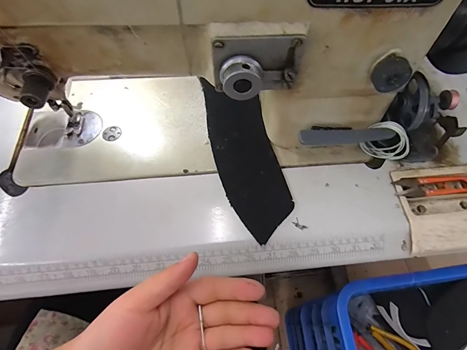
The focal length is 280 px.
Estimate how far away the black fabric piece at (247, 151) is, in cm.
37.9
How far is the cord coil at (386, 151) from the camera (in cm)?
36.8
